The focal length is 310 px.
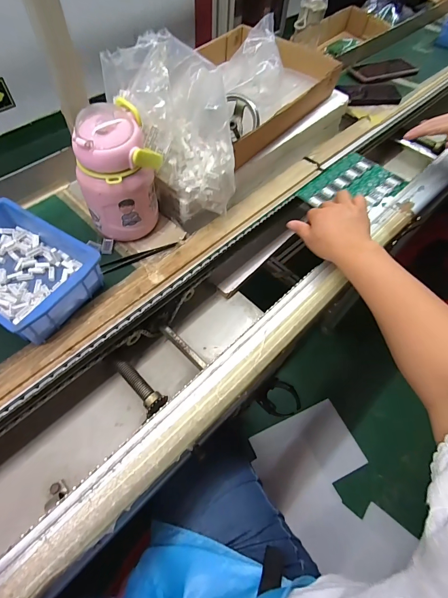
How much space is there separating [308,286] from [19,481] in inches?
18.52

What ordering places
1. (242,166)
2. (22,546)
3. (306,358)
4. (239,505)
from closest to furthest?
1. (22,546)
2. (239,505)
3. (242,166)
4. (306,358)

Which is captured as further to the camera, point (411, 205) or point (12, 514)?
point (411, 205)

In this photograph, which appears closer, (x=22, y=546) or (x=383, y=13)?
(x=22, y=546)

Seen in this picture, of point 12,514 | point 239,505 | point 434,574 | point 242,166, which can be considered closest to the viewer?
point 434,574

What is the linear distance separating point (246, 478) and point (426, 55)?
1.159m

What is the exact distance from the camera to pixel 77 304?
40.0cm

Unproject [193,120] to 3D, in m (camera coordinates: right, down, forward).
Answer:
(-0.042, -0.245, 0.432)

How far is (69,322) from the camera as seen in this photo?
40.0 cm

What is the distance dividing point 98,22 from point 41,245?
1247 mm

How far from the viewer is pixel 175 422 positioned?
0.346 m

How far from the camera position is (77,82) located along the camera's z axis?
522 millimetres

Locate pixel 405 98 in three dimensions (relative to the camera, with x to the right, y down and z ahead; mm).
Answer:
(414, -458, 741)

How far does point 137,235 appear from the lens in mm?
468

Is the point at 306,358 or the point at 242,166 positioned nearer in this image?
the point at 242,166

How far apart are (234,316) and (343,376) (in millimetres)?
747

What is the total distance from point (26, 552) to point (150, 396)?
0.196 m

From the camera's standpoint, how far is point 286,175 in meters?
0.585

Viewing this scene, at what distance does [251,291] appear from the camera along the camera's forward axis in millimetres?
1297

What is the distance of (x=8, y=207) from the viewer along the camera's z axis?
42.9 centimetres

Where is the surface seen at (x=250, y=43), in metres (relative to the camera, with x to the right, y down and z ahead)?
(0.046, -0.456, 0.567)

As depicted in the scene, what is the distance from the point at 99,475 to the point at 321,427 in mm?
914

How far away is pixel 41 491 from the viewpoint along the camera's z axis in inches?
15.70
